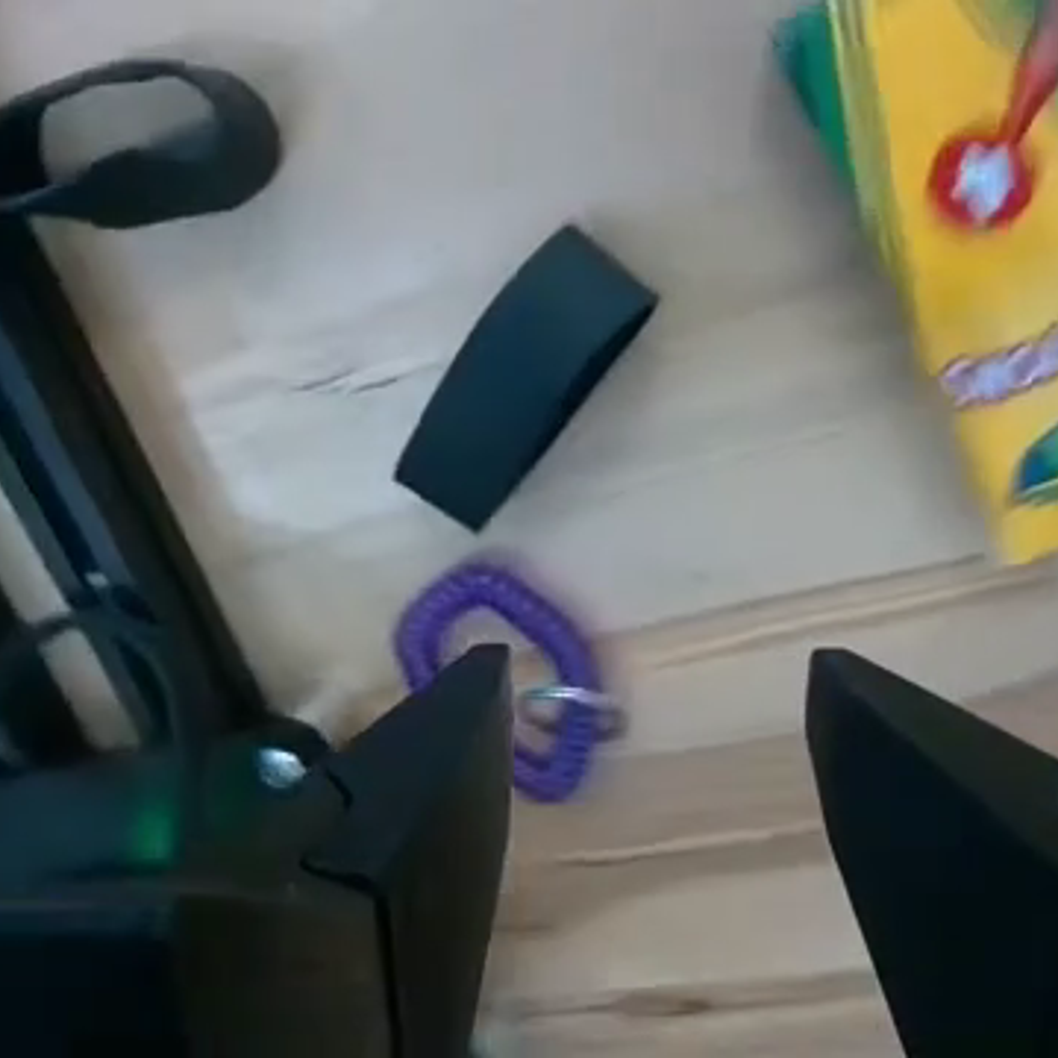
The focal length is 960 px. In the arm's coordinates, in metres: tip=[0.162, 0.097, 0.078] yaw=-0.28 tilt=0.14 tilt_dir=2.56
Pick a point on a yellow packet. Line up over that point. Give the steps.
Yellow packet: at (1033, 265)
Where the gripper would land: (676, 508)
Error right in the picture ~ 0.053 m
Error up in the picture ~ 0.047 m
Picture right, in the arm's axes = (cos(yaw), sin(yaw)) = (cos(-0.28), sin(-0.28)) = (0.961, -0.276)
Picture up, in the arm's axes = (-sin(yaw), cos(yaw)) = (0.276, 0.961)
Move = error right * picture right + error up * picture up = 0.053 * (0.961, -0.276) + 0.047 * (0.276, 0.961) = (0.064, 0.031) m
Target = tip + move = (0.162, 0.097) + (0.064, 0.031) = (0.226, 0.128) m
Distance to move = sqrt(0.064**2 + 0.031**2) = 0.071 m
Lined up already (within 0.02 m)? 0.071 >= 0.02, so no
